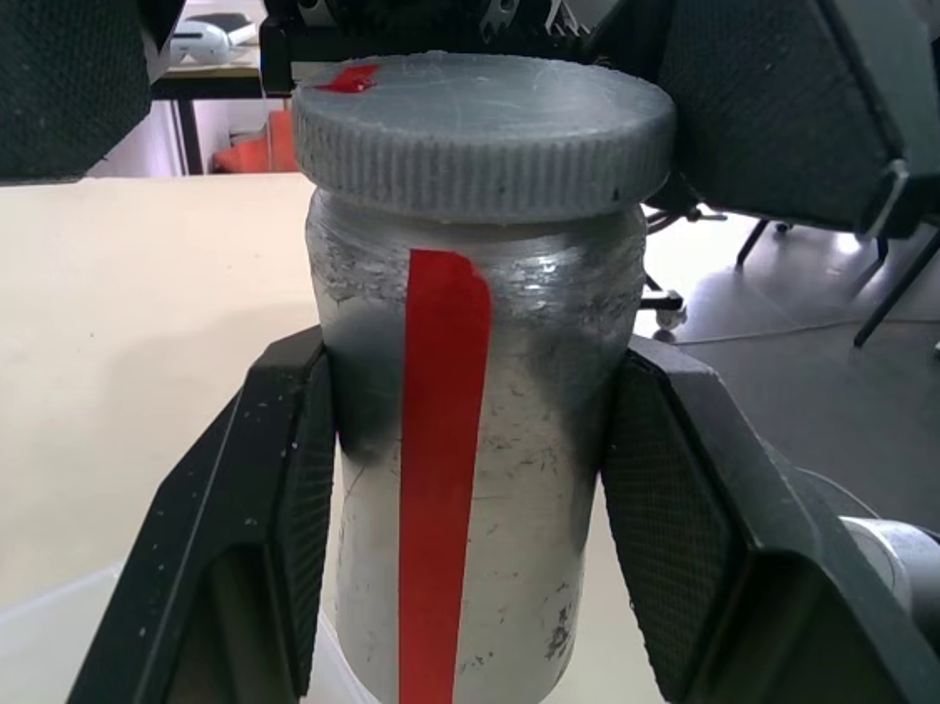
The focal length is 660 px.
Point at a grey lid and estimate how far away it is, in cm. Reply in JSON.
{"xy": [456, 137], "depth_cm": 6.3}
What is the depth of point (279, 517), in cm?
6.2
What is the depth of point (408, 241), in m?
0.069
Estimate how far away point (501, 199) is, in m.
0.064
